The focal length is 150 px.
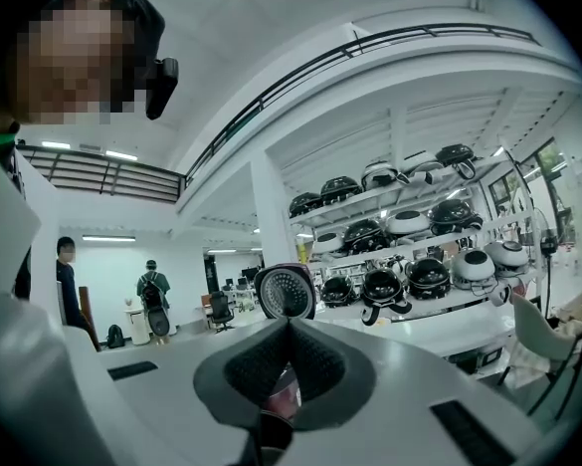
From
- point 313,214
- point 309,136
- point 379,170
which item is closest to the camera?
point 379,170

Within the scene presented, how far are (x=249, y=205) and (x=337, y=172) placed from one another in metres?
1.950

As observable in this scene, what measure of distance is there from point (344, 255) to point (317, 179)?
200.3 cm

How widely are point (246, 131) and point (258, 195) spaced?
0.803m

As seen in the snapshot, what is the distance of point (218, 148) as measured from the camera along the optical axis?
2.447 meters

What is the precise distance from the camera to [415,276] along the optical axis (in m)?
0.930

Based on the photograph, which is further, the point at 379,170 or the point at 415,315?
the point at 415,315

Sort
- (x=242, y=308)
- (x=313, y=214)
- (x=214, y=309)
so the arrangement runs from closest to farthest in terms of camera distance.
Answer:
(x=313, y=214)
(x=214, y=309)
(x=242, y=308)

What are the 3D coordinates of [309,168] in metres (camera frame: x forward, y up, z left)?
(2.389, 1.060, -0.311)

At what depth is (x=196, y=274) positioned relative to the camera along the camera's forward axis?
12.910 feet

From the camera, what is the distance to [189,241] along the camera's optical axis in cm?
401.8

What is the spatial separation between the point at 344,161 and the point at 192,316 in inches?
205.92

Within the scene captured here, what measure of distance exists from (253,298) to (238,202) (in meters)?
4.377

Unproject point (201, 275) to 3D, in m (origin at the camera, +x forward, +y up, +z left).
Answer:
(4.071, -1.261, 2.747)

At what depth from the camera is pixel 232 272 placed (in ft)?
20.561

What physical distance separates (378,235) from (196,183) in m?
2.572

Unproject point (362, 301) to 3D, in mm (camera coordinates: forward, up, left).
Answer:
(1189, -600, -644)

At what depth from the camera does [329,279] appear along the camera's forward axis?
1.432 meters

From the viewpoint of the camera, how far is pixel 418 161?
2.682ft

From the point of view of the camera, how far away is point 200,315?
3644 millimetres

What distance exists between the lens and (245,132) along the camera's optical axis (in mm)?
1524

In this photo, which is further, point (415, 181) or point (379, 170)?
point (379, 170)

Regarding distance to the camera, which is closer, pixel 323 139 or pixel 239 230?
pixel 323 139
